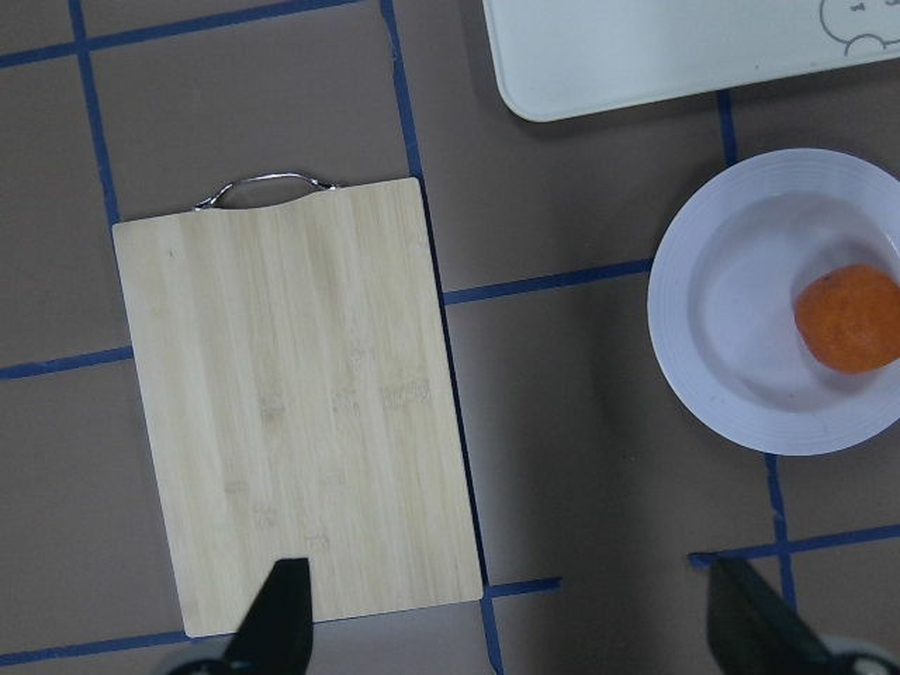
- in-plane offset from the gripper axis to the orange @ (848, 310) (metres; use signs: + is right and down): 0.26, -0.05
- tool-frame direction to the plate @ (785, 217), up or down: up
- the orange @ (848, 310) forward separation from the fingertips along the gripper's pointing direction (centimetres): 30
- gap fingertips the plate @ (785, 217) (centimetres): 43
